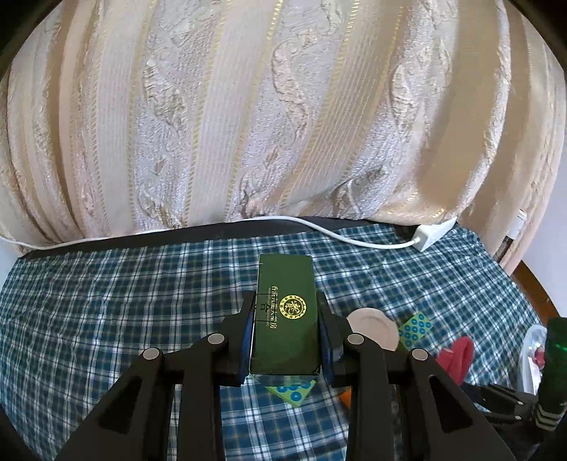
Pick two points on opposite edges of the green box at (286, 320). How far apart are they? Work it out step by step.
Physical size ≈ 2.9 cm
Edges: (254, 319), (317, 322)
Size in the image = √((317 − 254)² + (322 − 319)²) = 63 px
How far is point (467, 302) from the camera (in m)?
0.257
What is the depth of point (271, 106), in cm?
25.2
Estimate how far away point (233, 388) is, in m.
0.170
